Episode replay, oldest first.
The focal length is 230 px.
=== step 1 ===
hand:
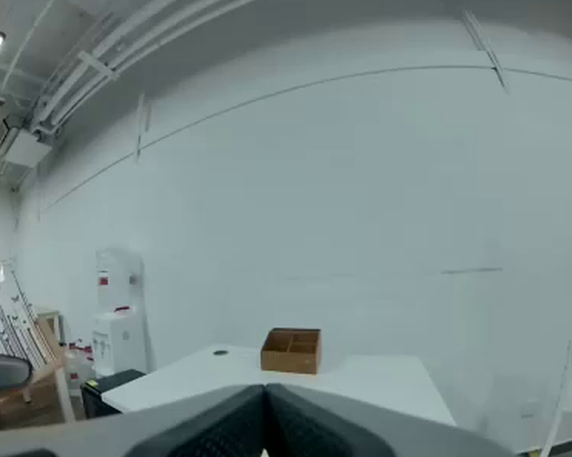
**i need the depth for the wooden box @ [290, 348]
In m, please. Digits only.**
0.74

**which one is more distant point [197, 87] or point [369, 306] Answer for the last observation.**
point [197, 87]

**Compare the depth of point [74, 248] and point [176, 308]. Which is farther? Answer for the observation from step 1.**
point [74, 248]

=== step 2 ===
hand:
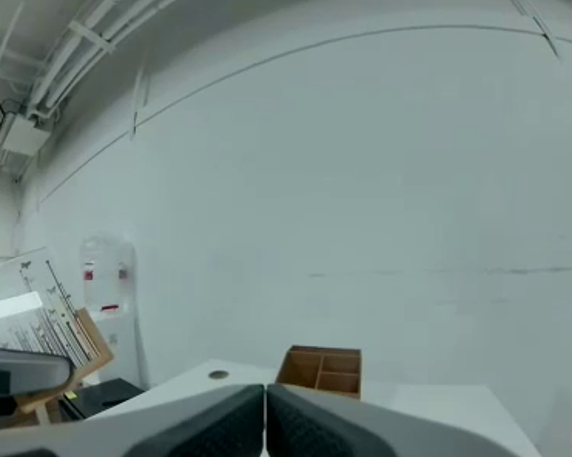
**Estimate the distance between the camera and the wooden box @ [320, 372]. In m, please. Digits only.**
0.47

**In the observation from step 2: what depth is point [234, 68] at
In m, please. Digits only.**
1.22

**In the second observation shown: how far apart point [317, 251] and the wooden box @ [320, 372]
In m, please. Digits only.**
0.48

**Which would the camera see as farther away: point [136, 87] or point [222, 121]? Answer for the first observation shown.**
point [136, 87]

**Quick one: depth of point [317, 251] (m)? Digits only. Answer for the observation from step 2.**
0.89

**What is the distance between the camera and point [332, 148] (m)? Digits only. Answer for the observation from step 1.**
1.21

